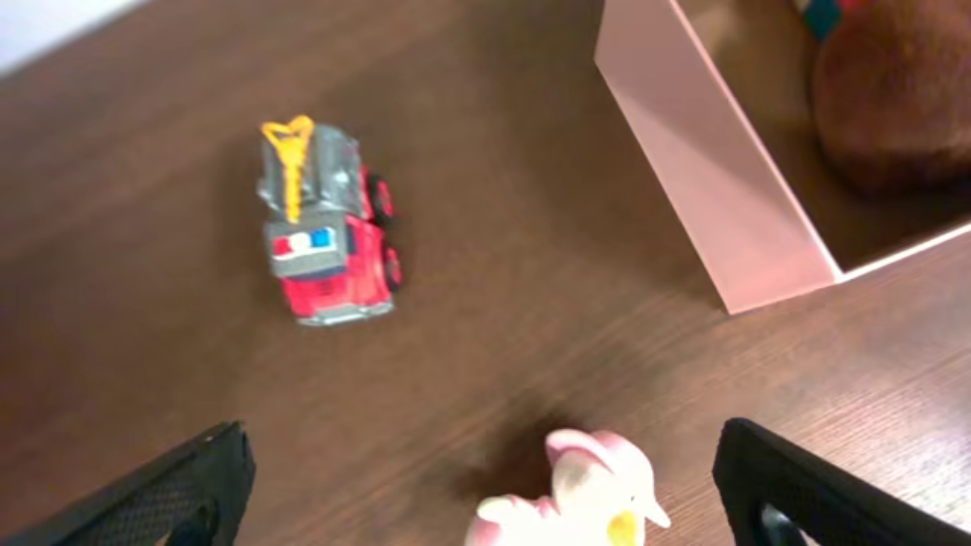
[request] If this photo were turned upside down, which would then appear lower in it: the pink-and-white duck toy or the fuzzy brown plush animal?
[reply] the fuzzy brown plush animal
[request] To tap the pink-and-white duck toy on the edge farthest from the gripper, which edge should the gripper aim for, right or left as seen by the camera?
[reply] right
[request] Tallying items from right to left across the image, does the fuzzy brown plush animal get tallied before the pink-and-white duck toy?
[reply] yes
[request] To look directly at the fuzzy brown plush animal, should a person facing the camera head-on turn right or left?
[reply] left
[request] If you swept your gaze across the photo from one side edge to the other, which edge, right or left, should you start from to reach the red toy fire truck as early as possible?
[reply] left
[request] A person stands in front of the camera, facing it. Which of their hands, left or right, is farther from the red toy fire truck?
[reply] left
